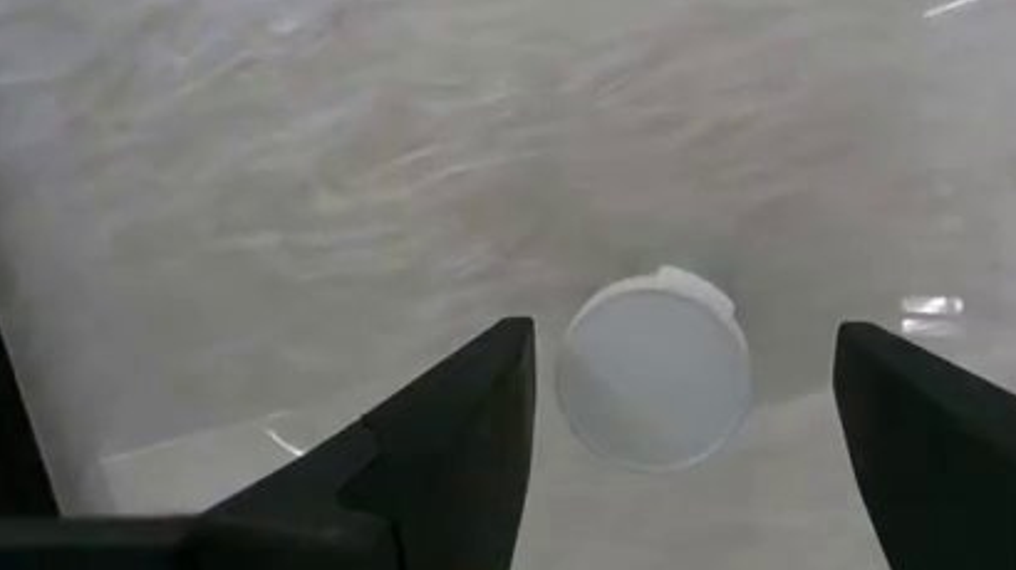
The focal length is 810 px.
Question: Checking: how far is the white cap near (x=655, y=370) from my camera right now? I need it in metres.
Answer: 0.106m

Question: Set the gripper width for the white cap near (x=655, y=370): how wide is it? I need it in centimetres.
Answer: 2.6cm

